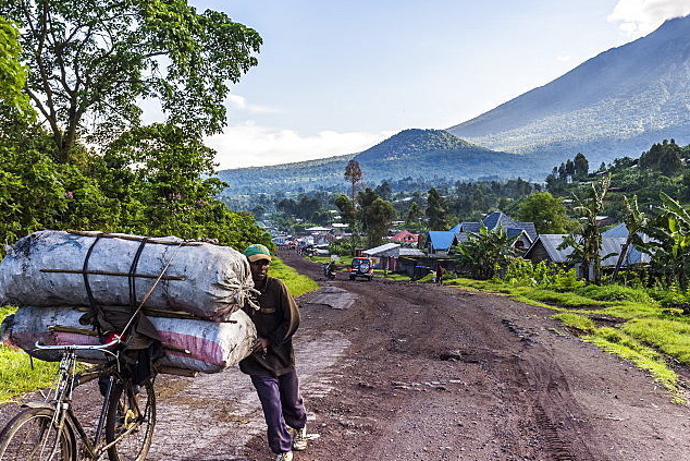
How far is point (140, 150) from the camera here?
17901mm

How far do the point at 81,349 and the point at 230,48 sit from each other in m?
17.2

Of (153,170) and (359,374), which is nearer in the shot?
(359,374)

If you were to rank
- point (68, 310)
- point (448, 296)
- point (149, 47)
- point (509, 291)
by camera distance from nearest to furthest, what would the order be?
point (68, 310) < point (149, 47) < point (448, 296) < point (509, 291)

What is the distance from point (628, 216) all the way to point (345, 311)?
15.9 metres

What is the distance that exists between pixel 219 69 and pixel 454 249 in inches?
1254

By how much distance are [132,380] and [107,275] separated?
897 mm

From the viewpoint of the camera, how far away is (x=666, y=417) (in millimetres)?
6182

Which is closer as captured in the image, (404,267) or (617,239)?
(617,239)

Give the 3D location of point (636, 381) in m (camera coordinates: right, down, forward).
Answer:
(4.69, 2.44, 8.05)

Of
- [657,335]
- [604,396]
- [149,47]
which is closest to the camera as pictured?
[604,396]

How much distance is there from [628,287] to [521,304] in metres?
6.46

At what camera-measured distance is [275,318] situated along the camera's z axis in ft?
15.6

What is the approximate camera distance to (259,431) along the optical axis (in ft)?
17.8

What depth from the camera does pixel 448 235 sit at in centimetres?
5809

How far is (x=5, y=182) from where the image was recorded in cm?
1174

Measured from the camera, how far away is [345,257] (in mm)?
78871

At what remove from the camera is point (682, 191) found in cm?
7221

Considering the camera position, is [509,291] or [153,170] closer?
[153,170]

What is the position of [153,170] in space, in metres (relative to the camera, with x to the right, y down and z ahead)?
(-5.95, -1.85, 17.75)

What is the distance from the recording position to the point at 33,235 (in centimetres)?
438

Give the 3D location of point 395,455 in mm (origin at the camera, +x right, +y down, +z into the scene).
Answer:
(480, 2094, 4862)

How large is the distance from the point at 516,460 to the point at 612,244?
3788 centimetres
